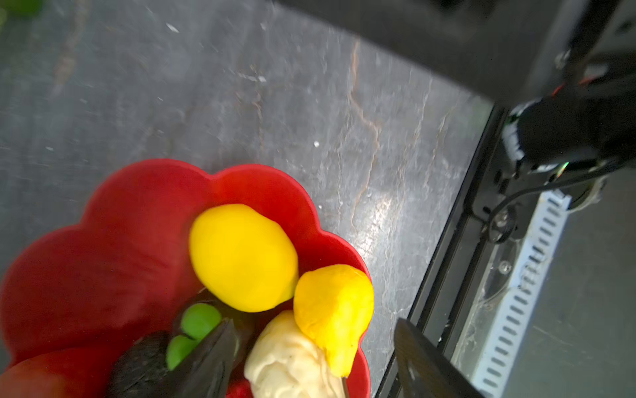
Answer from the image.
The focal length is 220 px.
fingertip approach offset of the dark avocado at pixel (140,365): 2.9 centimeters.
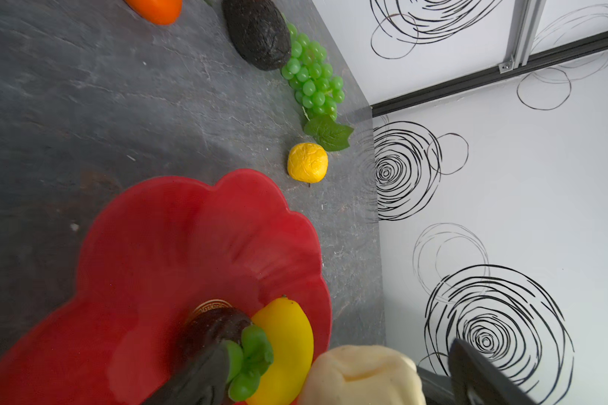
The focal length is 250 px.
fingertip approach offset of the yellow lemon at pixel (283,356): 7.5 centimeters.
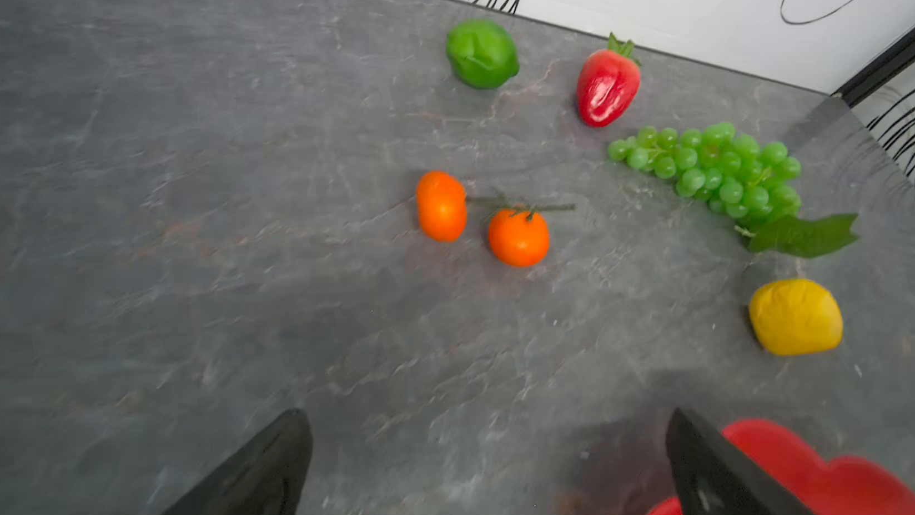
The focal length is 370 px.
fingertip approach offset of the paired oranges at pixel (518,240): 15.0 centimeters.
